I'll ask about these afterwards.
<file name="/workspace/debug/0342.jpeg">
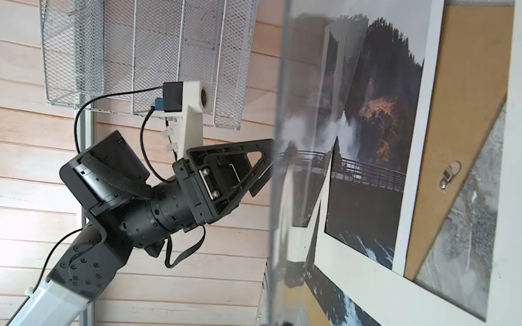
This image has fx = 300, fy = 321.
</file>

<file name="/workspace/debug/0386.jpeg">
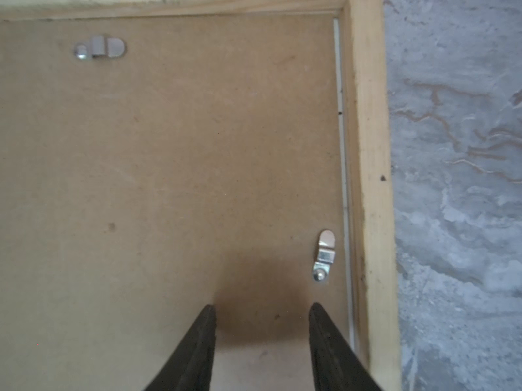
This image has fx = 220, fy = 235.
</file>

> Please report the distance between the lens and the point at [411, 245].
4.5 in.
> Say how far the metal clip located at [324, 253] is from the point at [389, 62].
3.9 in.
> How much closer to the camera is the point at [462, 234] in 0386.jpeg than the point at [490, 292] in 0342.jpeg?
2.3 in.
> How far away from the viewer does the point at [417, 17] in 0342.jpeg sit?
10.8 in.
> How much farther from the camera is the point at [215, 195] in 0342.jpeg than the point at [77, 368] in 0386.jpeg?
7.0 in.
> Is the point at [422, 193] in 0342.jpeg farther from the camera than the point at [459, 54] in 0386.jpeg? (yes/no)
Yes.
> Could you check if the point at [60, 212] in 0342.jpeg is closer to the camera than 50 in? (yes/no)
Yes.
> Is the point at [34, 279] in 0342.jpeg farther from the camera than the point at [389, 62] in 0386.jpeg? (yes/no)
Yes.
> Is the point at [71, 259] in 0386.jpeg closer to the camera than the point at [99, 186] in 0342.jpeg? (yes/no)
Yes.
